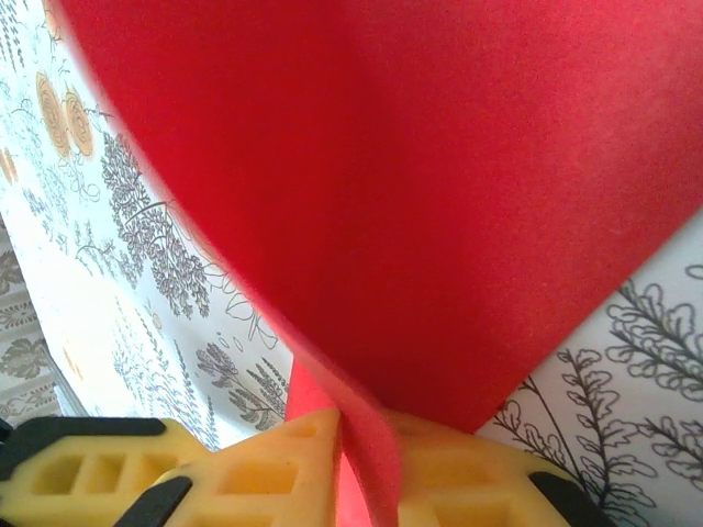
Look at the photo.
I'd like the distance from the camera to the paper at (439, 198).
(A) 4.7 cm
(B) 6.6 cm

B

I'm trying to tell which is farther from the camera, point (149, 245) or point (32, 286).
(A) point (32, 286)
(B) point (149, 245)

A

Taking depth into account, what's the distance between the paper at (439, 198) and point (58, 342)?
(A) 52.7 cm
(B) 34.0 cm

A

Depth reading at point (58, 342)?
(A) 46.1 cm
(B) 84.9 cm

A

